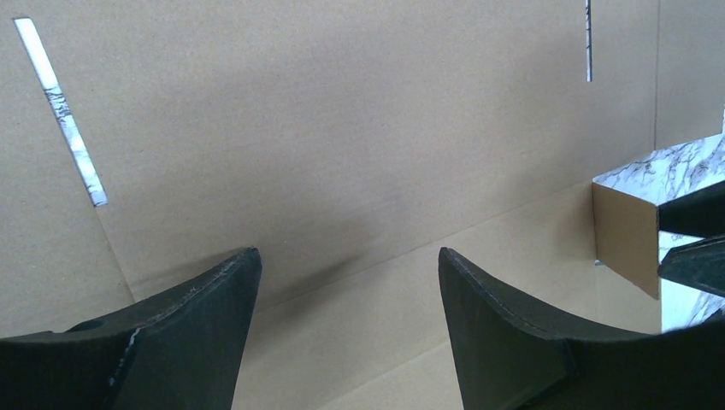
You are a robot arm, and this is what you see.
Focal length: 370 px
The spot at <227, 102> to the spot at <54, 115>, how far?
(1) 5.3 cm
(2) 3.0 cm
(1)

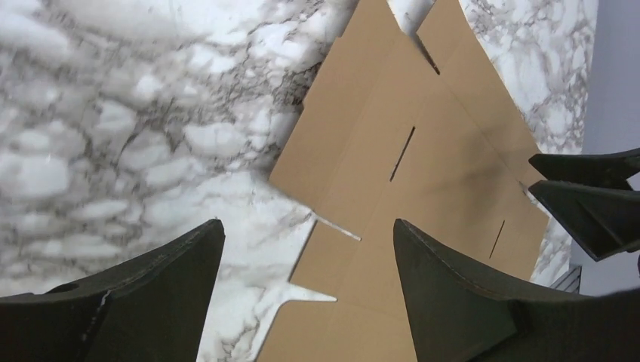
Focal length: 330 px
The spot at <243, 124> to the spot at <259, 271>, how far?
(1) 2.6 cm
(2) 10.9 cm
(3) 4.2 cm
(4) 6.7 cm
(2)

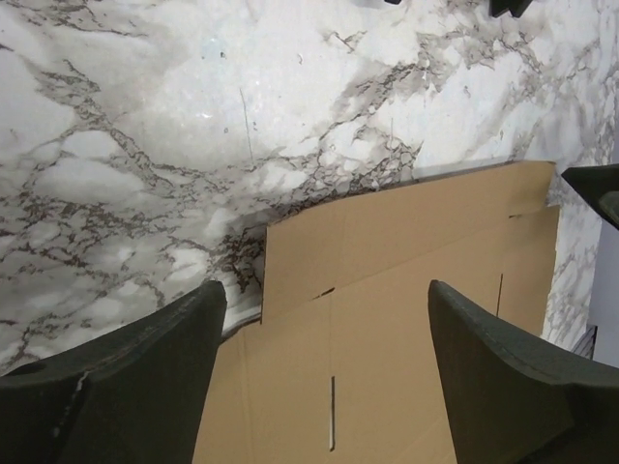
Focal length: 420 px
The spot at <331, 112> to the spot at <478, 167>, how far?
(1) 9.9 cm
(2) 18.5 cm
(2)

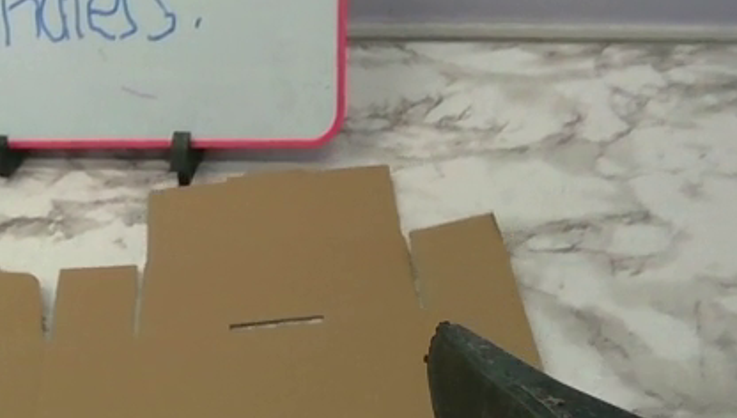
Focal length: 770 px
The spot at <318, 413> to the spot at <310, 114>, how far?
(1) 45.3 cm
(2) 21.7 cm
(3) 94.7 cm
(2)

